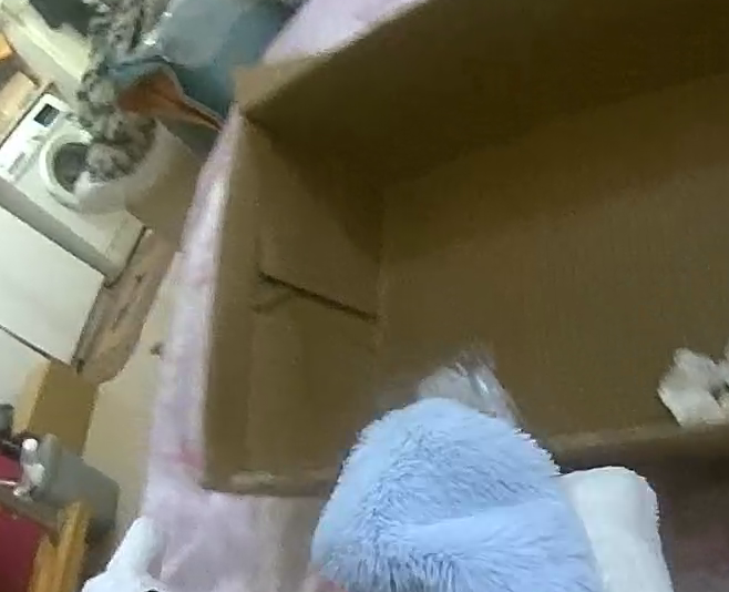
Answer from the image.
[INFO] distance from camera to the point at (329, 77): 30.6 cm
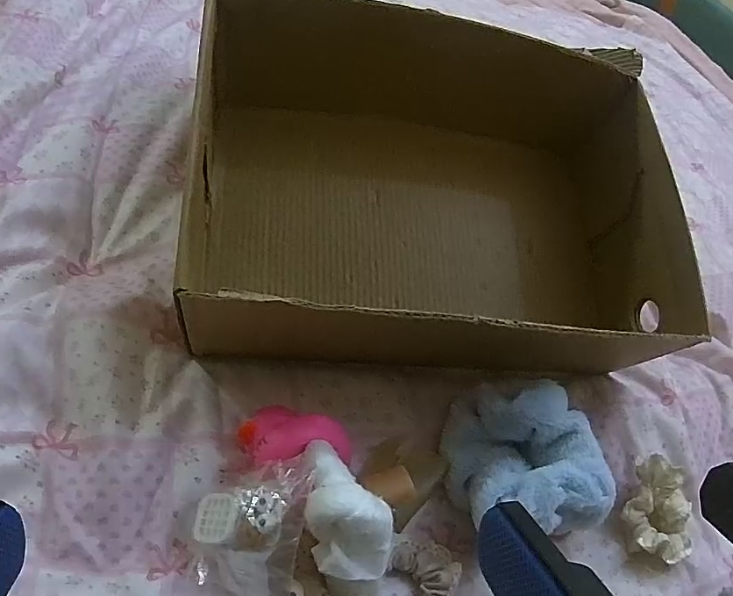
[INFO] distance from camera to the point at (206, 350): 26.8 cm
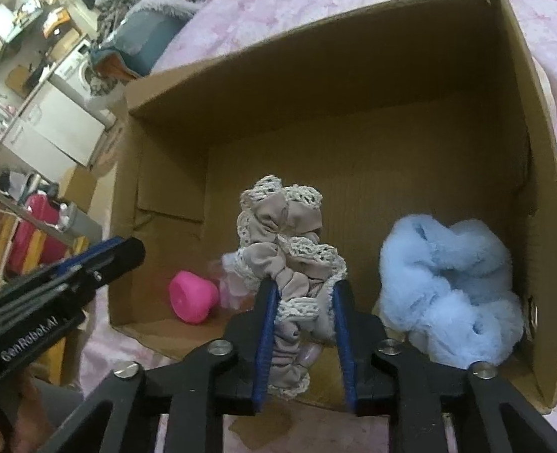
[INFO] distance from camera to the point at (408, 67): 15.9 cm
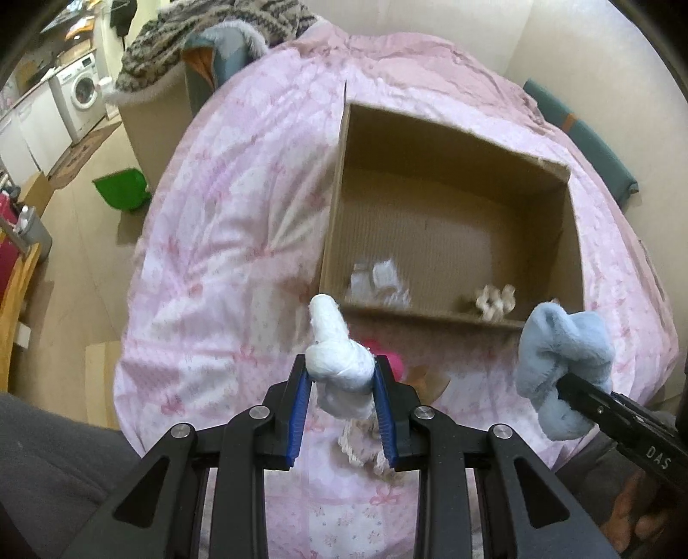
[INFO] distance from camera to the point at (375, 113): 20.7 cm
